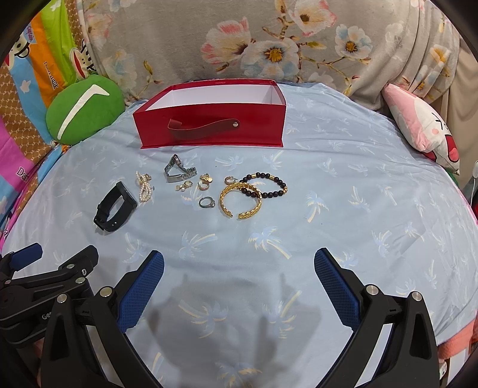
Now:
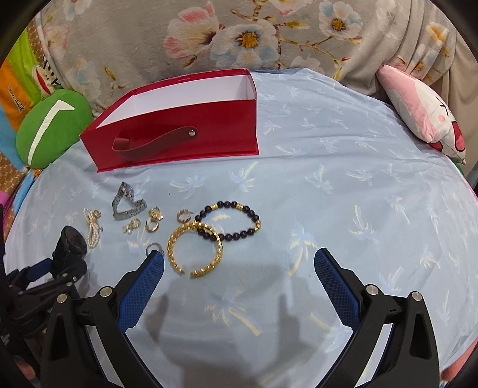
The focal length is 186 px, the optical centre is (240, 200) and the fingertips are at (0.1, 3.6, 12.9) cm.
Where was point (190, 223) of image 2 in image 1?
[237, 183]
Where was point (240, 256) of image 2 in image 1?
[274, 207]
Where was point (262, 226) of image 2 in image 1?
[288, 190]
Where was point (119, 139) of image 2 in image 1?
[174, 121]
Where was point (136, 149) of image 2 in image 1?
[189, 131]
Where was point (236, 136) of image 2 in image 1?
[267, 131]
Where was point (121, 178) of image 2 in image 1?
[169, 153]
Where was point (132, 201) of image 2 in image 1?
[183, 169]
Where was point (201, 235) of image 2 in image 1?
[244, 193]
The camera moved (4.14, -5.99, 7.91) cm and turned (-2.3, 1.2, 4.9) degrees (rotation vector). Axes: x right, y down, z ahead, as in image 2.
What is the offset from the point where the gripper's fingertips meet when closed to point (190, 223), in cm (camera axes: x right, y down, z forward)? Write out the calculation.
Same point in image 1: (237, 183)
Lens distortion: small
Corrected for the turn = (237, 183) rotated by (2.3, -1.2, -4.9) degrees = (231, 176)
Parallax in y = 176 - 223 = -47 px
Pixels from centre = 176 - 200 = -24 px
Depth = (focal length * move down - pixels from centre * move ahead) / parallax = (186 * (-5.99) - (-24) * 7.91) / (-47) = (-1114.14 - (-189.84)) / (-47) = -924.3 / (-47) = 19.7 cm
Right of the camera = (x - centre x) * depth / focal length = (190 - 240) * 19.7 / 186 = -5.3 cm
Down from the camera = (y - centre y) * depth / focal length = (223 - 200) * 19.7 / 186 = 2.4 cm
From the fingertips = (right, down, depth) - fingertips = (-5.3, 2.4, 19.7) - (0.1, 3.6, 12.9) = (-5.4, -1.2, 6.8) cm
If I closed now, would that point be between the fingertips? no
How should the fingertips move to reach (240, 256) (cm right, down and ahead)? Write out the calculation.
Same point in image 1: (274, 207)
Lens distortion: small
Corrected for the turn = (274, 207) rotated by (2.3, -1.2, -4.9) degrees = (270, 197)
Parallax in y = 197 - 256 = -59 px
Pixels from centre = 197 - 200 = -3 px
Depth = (focal length * move down - pixels from centre * move ahead) / parallax = (186 * (-5.99) - (-3) * 7.91) / (-59) = (-1114.14 - (-23.73)) / (-59) = -1090.41 / (-59) = 18.5 cm
Right of the camera: about 0.1 cm
Down from the camera: about 5.7 cm
From the fingertips = (right, down, depth) - fingertips = (0.1, 5.7, 18.5) - (0.1, 3.6, 12.9) = (0.0, 2.1, 5.6) cm
If I closed now, would that point be between the fingertips? no
